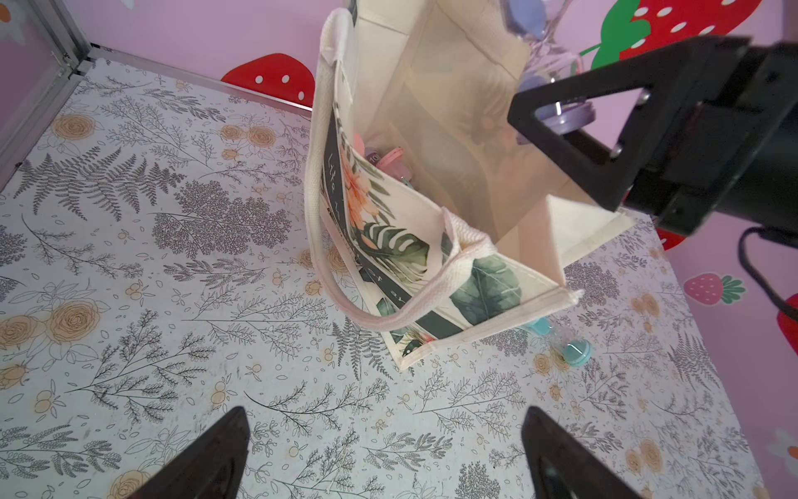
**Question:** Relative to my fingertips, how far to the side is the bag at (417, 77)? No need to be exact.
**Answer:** Right: 3cm

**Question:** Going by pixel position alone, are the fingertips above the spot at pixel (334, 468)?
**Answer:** Yes

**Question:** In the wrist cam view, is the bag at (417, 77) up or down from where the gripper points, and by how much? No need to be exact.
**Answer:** Up: 12cm

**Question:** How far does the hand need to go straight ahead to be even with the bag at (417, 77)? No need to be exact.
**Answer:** 29cm

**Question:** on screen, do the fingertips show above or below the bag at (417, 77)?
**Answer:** Below

